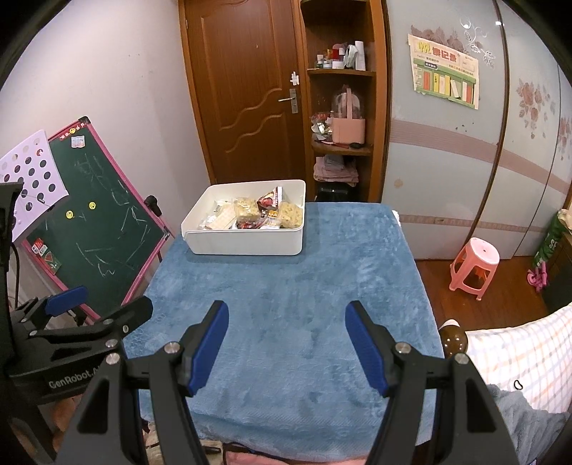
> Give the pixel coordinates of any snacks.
(257,212)
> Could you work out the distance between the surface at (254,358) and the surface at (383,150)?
1.001m.
